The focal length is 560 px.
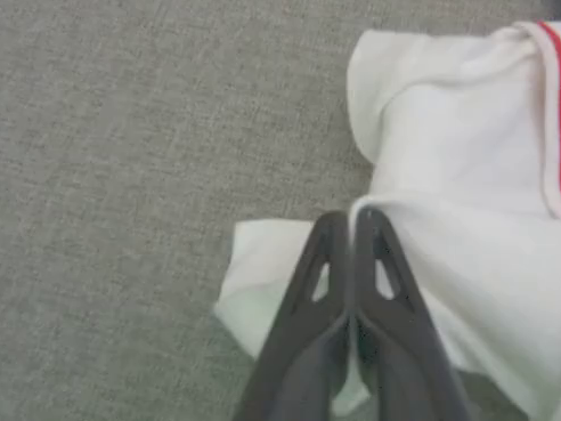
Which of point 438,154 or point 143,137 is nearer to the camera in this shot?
point 438,154

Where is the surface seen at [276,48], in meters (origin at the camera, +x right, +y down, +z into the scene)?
(-0.001, -0.051, 0.172)

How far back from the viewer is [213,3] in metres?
0.182

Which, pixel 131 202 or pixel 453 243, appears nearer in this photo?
pixel 453 243

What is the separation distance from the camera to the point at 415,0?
0.579 ft

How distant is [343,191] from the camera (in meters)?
0.151

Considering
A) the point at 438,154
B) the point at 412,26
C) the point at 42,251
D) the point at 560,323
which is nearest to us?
the point at 560,323

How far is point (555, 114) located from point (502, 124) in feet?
0.051

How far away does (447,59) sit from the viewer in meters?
0.141

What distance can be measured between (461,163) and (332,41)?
2.52 inches

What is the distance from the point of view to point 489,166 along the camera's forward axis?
13.5 centimetres

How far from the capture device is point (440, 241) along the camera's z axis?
10.5 cm

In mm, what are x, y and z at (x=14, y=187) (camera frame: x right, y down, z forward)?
(-72, -7, 157)

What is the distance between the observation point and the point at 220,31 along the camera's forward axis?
0.579ft

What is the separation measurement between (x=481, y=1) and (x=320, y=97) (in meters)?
0.066

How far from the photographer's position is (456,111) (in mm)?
136

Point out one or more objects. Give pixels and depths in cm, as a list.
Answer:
- white sleeve (485,266): 10.4 cm

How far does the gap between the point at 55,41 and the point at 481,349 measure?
15.3 cm
